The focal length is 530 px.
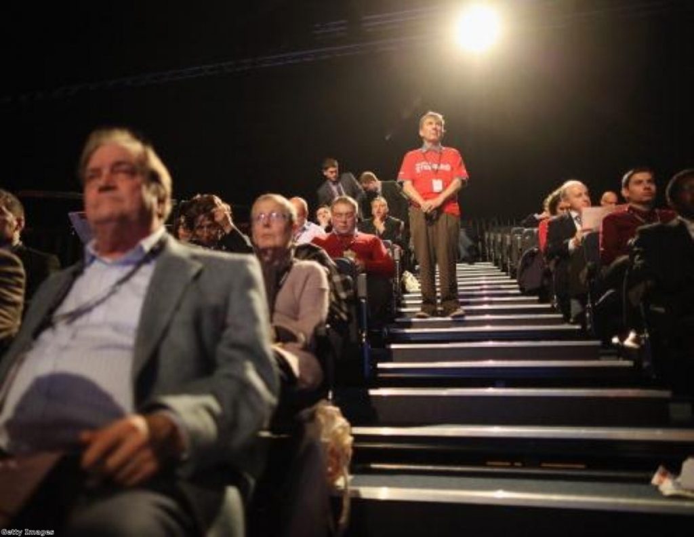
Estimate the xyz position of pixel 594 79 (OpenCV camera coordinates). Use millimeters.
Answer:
(4674, -3561, 10023)

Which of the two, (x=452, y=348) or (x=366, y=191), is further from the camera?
(x=366, y=191)

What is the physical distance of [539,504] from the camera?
77.1 inches

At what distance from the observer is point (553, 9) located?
759 cm

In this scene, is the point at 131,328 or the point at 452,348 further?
the point at 452,348

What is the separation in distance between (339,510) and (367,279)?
242 cm

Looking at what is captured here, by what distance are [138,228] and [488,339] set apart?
313cm

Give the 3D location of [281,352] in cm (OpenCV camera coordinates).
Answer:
(-22, 28, 178)

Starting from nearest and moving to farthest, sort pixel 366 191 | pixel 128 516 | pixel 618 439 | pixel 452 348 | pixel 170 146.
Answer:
pixel 128 516 → pixel 618 439 → pixel 452 348 → pixel 366 191 → pixel 170 146

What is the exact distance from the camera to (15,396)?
1235 mm

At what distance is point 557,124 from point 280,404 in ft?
35.2

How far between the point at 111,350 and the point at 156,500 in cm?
39

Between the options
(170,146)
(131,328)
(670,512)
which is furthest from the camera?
(170,146)

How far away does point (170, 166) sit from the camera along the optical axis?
32.0 feet

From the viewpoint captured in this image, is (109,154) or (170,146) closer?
(109,154)

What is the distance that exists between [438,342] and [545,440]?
5.56ft

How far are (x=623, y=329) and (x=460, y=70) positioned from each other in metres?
7.62

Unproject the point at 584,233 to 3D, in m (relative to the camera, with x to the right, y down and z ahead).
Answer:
(1.80, -0.26, 4.02)

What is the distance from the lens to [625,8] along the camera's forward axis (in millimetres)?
7520

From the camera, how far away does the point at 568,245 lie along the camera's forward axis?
429cm

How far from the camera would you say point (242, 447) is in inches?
43.6

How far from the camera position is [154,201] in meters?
1.41

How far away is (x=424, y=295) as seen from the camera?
14.8ft
